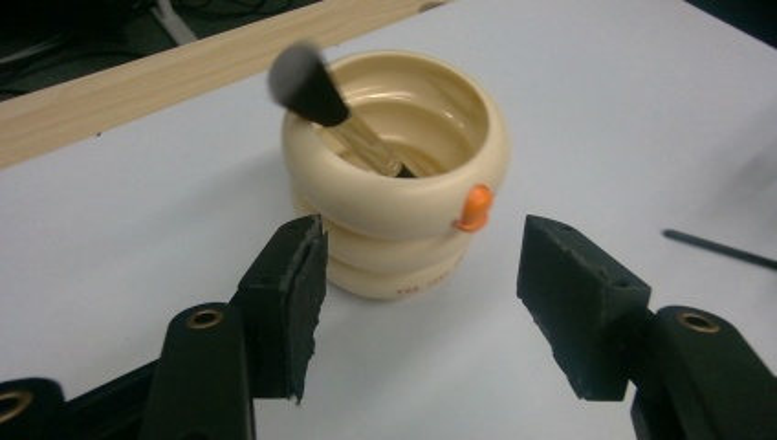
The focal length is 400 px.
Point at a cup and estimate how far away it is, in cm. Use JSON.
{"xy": [404, 224], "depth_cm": 15.7}
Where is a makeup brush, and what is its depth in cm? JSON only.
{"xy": [303, 90], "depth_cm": 13.6}
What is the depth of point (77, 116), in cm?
31.0
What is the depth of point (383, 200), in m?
0.151
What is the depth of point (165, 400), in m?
0.051
